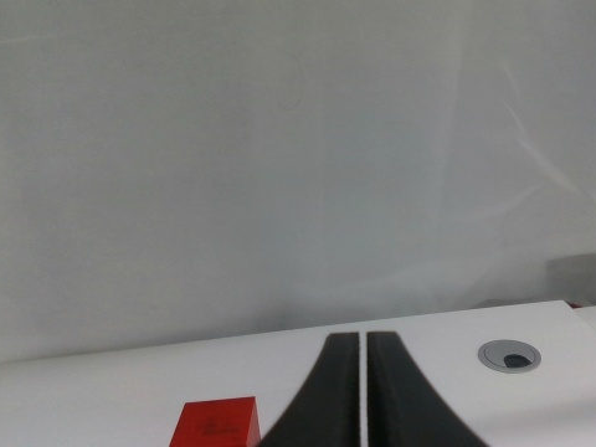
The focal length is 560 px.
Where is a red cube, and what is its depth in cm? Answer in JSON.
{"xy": [215, 422], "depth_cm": 38.2}
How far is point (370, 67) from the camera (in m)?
0.563
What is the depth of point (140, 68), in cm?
51.8
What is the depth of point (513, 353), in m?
0.538
